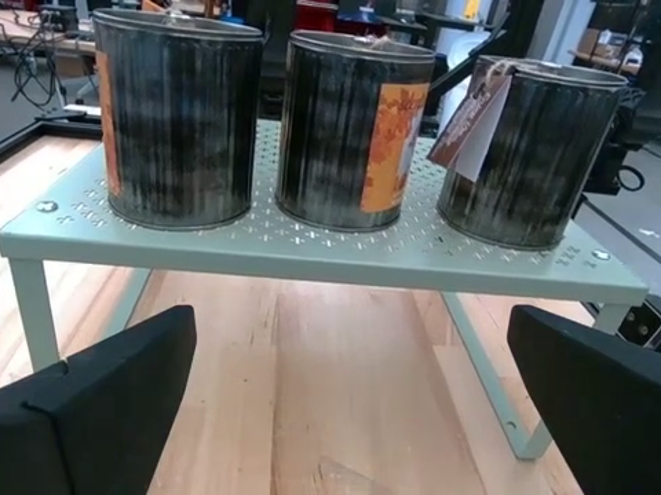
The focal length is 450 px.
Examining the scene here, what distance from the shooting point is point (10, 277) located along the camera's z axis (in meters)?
0.410

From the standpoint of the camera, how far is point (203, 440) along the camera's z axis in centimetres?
29.7

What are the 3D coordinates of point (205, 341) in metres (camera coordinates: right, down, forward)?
(-0.108, 0.081, 0.380)

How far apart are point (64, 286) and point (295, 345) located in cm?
22.8

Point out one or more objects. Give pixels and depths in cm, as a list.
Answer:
- shelf (340, 261): 21.7 cm

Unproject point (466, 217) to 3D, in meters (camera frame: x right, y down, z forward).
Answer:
(0.078, -0.017, 0.260)

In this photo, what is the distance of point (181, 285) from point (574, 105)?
36.8cm

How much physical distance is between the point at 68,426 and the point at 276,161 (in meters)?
0.283

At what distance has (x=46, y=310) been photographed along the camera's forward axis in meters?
0.225

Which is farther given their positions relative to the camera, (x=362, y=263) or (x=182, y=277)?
(x=182, y=277)

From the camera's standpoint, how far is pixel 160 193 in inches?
8.13

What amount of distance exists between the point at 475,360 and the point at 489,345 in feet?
0.111

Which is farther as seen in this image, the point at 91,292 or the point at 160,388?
the point at 91,292

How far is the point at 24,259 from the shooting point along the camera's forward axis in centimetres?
20.6

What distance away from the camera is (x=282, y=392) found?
0.345 meters

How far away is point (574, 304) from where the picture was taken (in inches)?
20.50

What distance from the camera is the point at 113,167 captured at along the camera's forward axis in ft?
0.684

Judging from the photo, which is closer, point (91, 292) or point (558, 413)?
point (558, 413)
